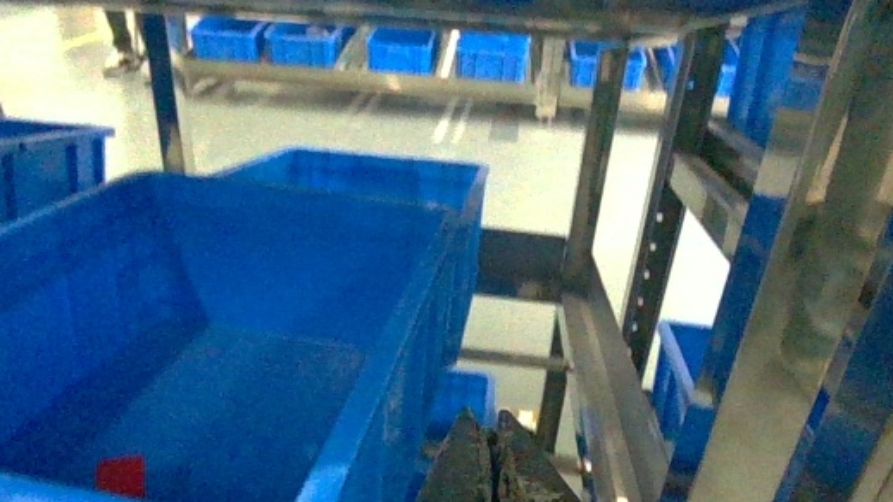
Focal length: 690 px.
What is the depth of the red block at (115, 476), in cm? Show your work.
Physical span ≈ 3.2 cm
Endpoints: (95, 476), (145, 476)
Span in the image = 145 - 95 = 50 px
Distance from the camera = focal length * physical span / span in the image = 690 * 3.2 / 50 = 44.2 cm
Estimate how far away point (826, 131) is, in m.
0.242
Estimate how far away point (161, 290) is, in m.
0.719
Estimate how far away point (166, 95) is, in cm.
107.9
